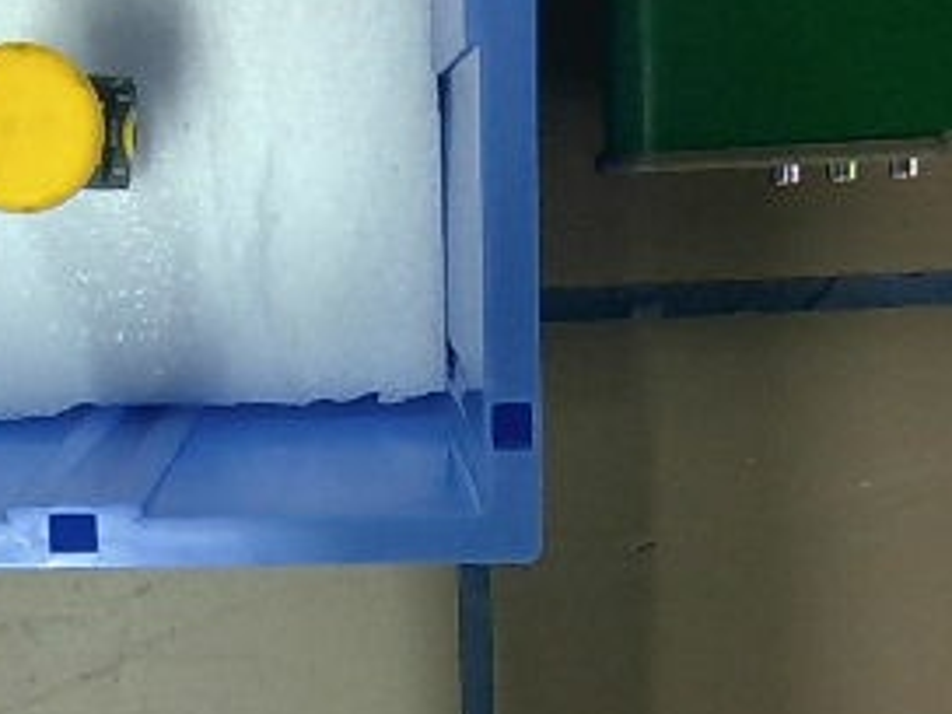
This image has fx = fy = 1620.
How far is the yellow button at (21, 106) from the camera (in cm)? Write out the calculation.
Physical span ≈ 3.8 cm
Endpoints: (21, 43), (21, 211)
Span in pixels = 211 − 43 = 168 px
Depth = focal length × physical span / span in pixels = 1620 × 3.8 / 168 = 36.6 cm
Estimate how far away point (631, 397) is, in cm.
47.6
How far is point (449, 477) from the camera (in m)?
0.374
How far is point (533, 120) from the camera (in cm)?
33.1
